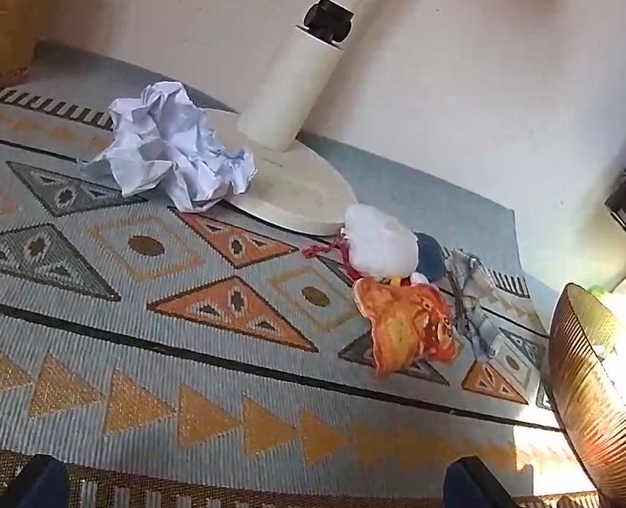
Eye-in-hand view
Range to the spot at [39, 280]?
approximately 0.161 meters
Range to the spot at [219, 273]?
approximately 0.226 meters
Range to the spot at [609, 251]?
approximately 0.622 meters
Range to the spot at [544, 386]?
approximately 0.350 meters
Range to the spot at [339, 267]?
approximately 0.299 meters
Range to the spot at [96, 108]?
approximately 0.306 meters
